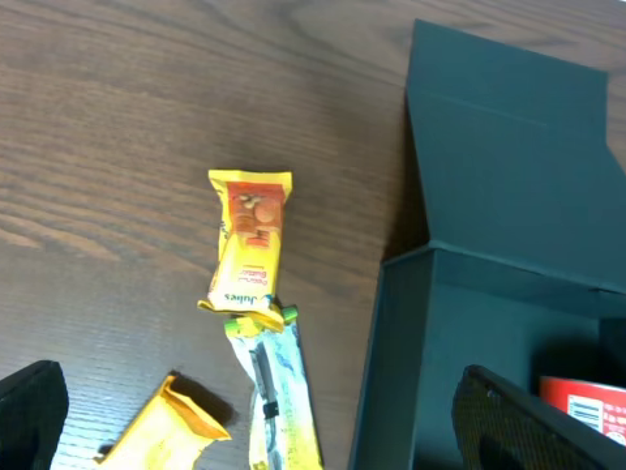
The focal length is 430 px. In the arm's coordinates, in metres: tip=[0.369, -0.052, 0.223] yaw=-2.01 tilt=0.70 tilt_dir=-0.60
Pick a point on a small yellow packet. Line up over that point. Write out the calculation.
Small yellow packet: at (171, 431)
Going straight down, the gripper lands at: (215, 350)
Error right in the picture ≈ -0.029 m
Error up in the picture ≈ -0.051 m
Picture right, in the arm's axes = (cos(yaw), sin(yaw)) = (cos(-2.01), sin(-2.01)) = (-0.425, -0.905)
Picture up, in the arm's axes = (-sin(yaw), cos(yaw)) = (0.905, -0.425)
Move = error right × picture right + error up × picture up = -0.029 × (-0.425, -0.905) + (-0.051) × (0.905, -0.425) = (-0.034, 0.048) m
New position = tip + move = (0.369, -0.052) + (-0.034, 0.048) = (0.335, -0.004) m
Length of the move = √((-0.034)² + 0.048²) = 0.059 m
Lined up before moving (within 0.02 m)? 0.059 ≥ 0.02, so no
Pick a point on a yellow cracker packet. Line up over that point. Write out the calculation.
Yellow cracker packet: at (252, 193)
Going straight down, the gripper lands at: (215, 350)
Error right in the picture ≈ 0.023 m
Error up in the picture ≈ 0.115 m
Picture right, in the arm's axes = (cos(yaw), sin(yaw)) = (cos(-2.01), sin(-2.01)) = (-0.425, -0.905)
Picture up, in the arm's axes = (-sin(yaw), cos(yaw)) = (0.905, -0.425)
Move = error right × picture right + error up × picture up = 0.023 × (-0.425, -0.905) + 0.115 × (0.905, -0.425) = (0.094, -0.070) m
New position = tip + move = (0.369, -0.052) + (0.094, -0.070) = (0.463, -0.122) m
Length of the move = √(0.094² + (-0.070)²) = 0.117 m
Lined up before moving (within 0.02 m)? 0.117 ≥ 0.02, so no
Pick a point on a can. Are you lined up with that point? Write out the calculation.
Can: at (617, 410)
Going straight down, the gripper lands at: (215, 350)
Error right in the picture ≈ 0.258 m
Error up in the picture ≈ -0.037 m
Picture right, in the arm's axes = (cos(yaw), sin(yaw)) = (cos(-2.01), sin(-2.01)) = (-0.425, -0.905)
Picture up, in the arm's axes = (-sin(yaw), cos(yaw)) = (0.905, -0.425)
Move = error right × picture right + error up × picture up = 0.258 × (-0.425, -0.905) + (-0.037) × (0.905, -0.425) = (-0.143, -0.218) m
New position = tip + move = (0.369, -0.052) + (-0.143, -0.218) = (0.226, -0.270) m
Length of the move = √((-0.143)² + (-0.218)²) = 0.261 m
Lined up (within 0.02 m)? 0.261 ≥ 0.02, so no
